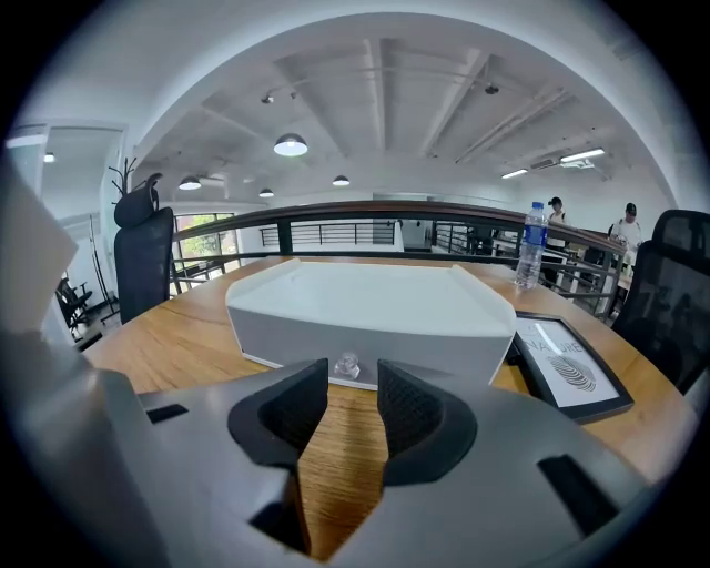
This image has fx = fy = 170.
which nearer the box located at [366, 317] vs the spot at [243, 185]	box located at [366, 317]
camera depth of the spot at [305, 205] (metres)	0.74
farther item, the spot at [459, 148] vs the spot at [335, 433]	spot at [459, 148]
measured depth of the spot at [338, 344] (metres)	0.12
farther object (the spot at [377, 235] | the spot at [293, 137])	spot at [377, 235]
